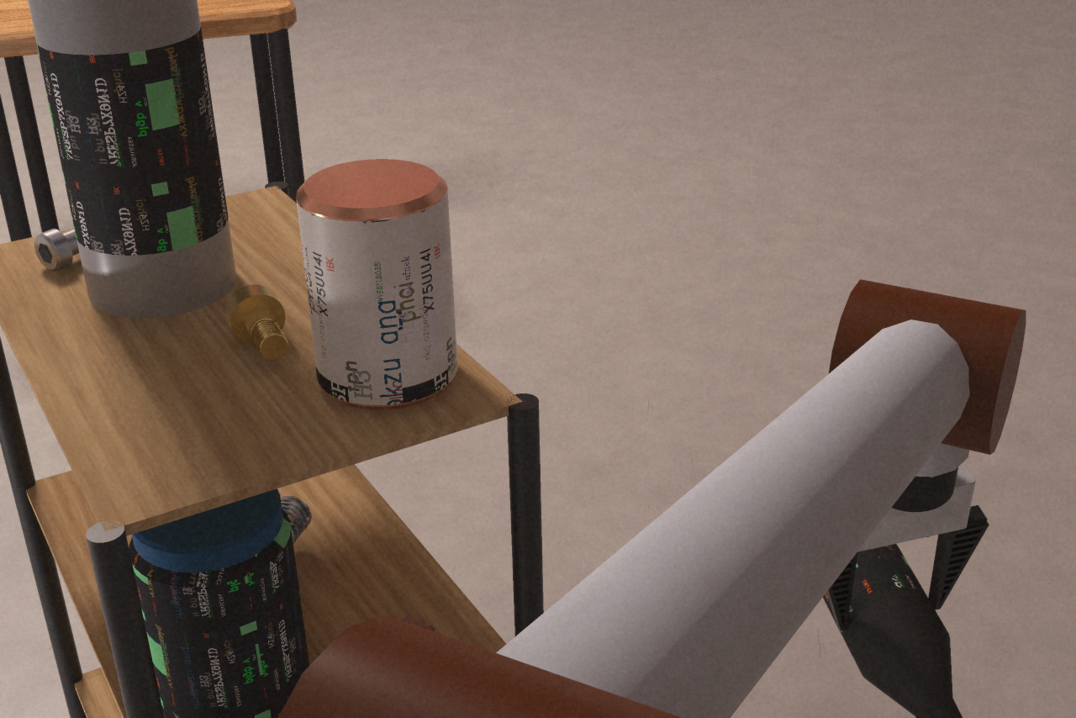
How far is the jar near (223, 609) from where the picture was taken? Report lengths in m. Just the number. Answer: 0.68
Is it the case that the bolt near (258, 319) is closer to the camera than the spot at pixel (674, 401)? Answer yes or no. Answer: Yes
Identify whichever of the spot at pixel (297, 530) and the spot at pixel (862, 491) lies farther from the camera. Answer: spot at pixel (297, 530)
